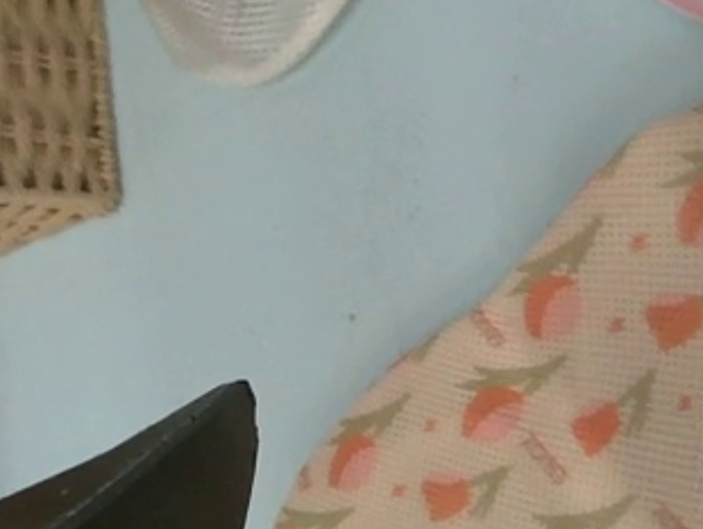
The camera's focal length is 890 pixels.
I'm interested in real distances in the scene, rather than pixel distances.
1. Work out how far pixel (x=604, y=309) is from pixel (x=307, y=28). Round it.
roughly 20 centimeters
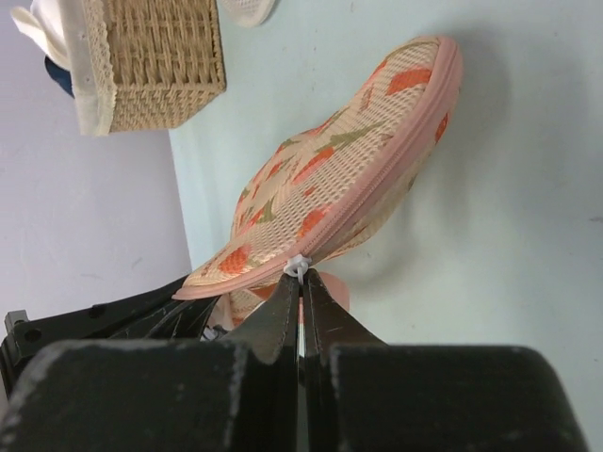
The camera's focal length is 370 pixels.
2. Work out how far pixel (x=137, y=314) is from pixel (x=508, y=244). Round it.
roughly 22 centimeters
